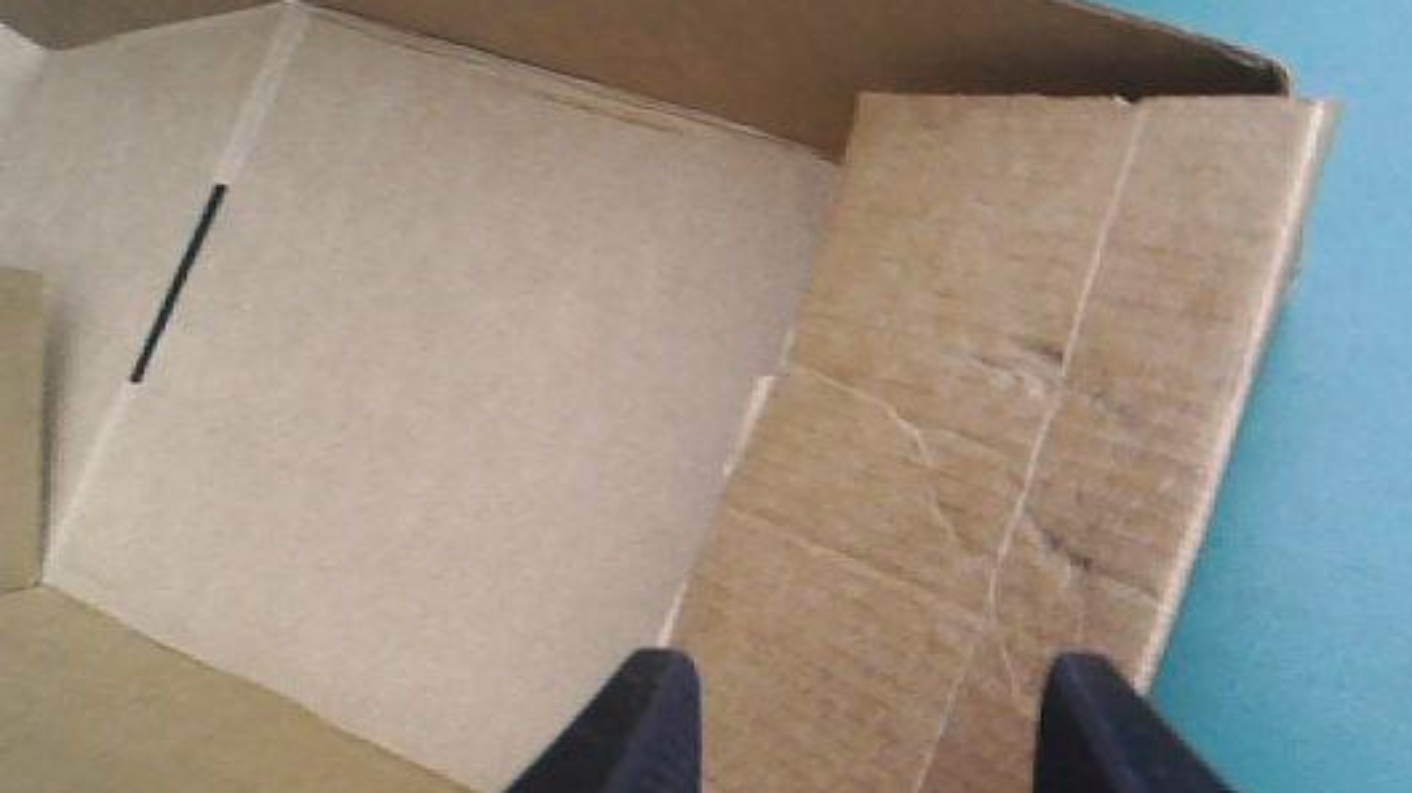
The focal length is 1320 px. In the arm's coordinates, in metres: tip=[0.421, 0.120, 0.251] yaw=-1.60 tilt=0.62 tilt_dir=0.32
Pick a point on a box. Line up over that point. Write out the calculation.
Box: pixel (572, 262)
Spot straight below the gripper: (1043, 717)
Gap right in the image ≈ -0.116 m
Gap up in the image ≈ 0.110 m
Image right, in the arm's axes = (cos(yaw), sin(yaw)) = (cos(-1.60), sin(-1.60)) = (-0.029, -1.000)
Image up, in the arm's axes = (-sin(yaw), cos(yaw)) = (1.000, -0.029)
Move = gap right · image right + gap up · image up = -0.116 · (-0.029, -1.000) + 0.110 · (1.000, -0.029) = (0.113, 0.113) m
Goal = tip + move = (0.421, 0.120) + (0.113, 0.113) = (0.534, 0.233) m
Length of the move = √(0.113² + 0.113²) = 0.160 m
Lined up before moving (within 0.02 m)? 0.160 ≥ 0.02, so no
